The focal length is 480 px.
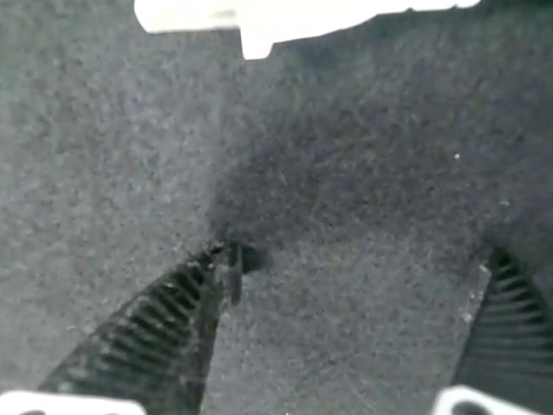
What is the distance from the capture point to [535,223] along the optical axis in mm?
110

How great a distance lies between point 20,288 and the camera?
0.408ft

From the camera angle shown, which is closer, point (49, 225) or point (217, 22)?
point (217, 22)

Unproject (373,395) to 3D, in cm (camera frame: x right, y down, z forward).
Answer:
(2.8, 5.4, 14.2)

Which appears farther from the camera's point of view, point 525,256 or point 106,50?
point 525,256

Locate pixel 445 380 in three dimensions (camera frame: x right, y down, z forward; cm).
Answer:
(4.7, 4.8, 13.7)

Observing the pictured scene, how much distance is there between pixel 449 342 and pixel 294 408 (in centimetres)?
4.9

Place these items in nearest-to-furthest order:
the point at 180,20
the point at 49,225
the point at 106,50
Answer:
the point at 180,20 < the point at 106,50 < the point at 49,225

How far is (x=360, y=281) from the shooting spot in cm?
12.1

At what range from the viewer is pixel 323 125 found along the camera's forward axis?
100 millimetres

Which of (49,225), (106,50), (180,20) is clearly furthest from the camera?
(49,225)

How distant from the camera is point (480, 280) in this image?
0.112m

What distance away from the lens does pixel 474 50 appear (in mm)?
91

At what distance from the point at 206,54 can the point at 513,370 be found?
0.079 meters

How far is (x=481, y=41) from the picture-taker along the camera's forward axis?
0.090 meters

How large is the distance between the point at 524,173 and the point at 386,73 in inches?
1.49

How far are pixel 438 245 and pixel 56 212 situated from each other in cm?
9.0

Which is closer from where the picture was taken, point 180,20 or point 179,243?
point 180,20

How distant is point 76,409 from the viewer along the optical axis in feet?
0.244

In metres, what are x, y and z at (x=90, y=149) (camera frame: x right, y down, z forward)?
(-0.040, -0.013, 0.104)

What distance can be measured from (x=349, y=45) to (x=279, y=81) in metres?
0.015

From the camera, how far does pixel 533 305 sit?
0.096 meters

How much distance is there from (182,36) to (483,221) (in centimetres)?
7.7
